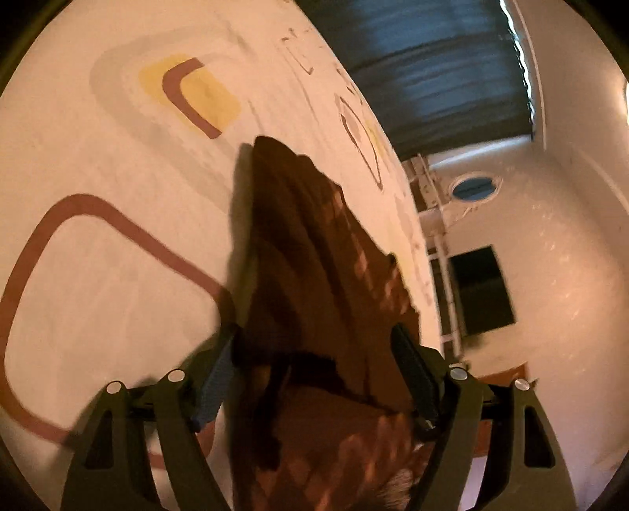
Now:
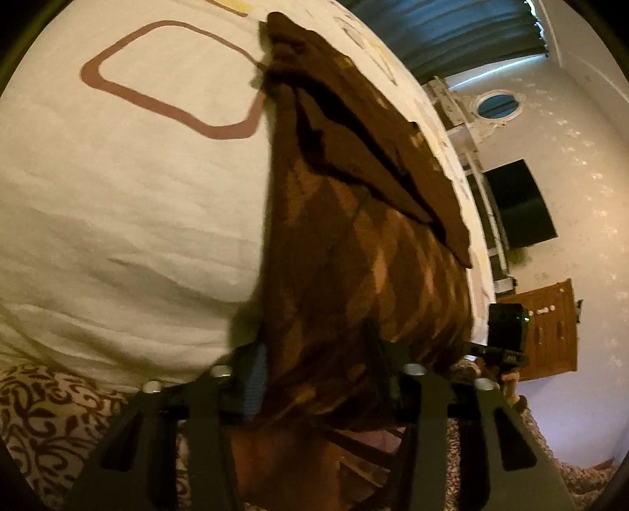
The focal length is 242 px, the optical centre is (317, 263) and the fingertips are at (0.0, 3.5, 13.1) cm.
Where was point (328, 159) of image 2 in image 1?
[288, 451]
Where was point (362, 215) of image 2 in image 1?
[313, 480]
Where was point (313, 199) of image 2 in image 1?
[272, 493]
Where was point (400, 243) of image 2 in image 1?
[346, 468]
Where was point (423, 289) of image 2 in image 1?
[361, 483]
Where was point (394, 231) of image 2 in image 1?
[342, 463]
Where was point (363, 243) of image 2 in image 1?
[311, 498]
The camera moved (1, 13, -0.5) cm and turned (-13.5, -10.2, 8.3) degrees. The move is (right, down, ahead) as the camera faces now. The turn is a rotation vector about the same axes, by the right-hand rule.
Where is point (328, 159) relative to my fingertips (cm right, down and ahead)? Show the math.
In image 1: (288, 451)
Lens distortion: too large to triangulate
Estimated depth ≈ 12.1 cm
Right of the camera ≈ 0.6 cm
Down from the camera ≈ -5.6 cm
Offset = (right, down, depth) − fingertips = (0.6, -5.6, 12.1) − (0.0, 3.5, 13.1) = (0.6, -9.1, -1.0) cm
If I closed now, would that point be between the fingertips? no
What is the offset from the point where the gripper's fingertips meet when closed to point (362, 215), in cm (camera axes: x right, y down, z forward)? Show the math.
In image 1: (313, 480)
Lens distortion: too large to triangulate
Estimated depth ≈ 13.7 cm
Right of the camera = (x − centre x) × depth / focal length = (362 − 317) × 13.7 / 242 = 2.5 cm
Down from the camera = (y − centre y) × depth / focal length = (215 − 263) × 13.7 / 242 = -2.7 cm
Offset = (right, down, depth) − fingertips = (2.5, -2.7, 13.7) − (0.0, 3.5, 13.1) = (2.5, -6.2, 0.6) cm
If I closed now, would that point be between the fingertips? no
